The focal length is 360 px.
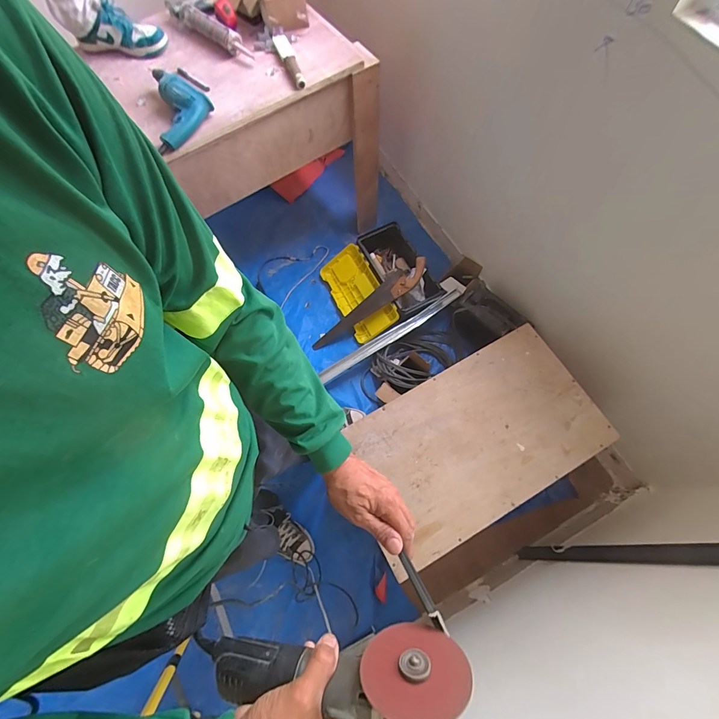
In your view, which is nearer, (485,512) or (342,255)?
(485,512)

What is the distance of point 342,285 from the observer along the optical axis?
1.528m

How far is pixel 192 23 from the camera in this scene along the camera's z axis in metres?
1.056

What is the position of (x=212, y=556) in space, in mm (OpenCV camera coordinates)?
(-145, 194, 353)

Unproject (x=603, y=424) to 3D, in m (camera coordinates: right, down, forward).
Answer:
(0.631, 0.167, 0.924)

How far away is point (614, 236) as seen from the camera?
1.051 m

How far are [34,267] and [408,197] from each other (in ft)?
5.412

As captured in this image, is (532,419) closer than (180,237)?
No

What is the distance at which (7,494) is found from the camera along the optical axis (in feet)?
0.612

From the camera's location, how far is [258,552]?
0.691 m

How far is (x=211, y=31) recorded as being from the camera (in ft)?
3.393

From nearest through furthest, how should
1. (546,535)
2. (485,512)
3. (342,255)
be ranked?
(485,512) → (546,535) → (342,255)

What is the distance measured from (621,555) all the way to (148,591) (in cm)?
100.9

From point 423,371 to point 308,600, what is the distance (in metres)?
0.812

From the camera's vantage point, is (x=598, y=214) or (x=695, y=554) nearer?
(x=695, y=554)

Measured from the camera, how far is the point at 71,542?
8.23 inches

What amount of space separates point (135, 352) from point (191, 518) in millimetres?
154

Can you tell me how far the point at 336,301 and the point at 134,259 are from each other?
1.296 metres

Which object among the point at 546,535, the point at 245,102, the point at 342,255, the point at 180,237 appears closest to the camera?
the point at 180,237

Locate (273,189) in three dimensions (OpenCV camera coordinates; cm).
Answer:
(-40.2, -79.3, 167.4)

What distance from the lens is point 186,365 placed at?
11.98 inches

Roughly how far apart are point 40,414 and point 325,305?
135.0 centimetres

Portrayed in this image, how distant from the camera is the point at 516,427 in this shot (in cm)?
94.3
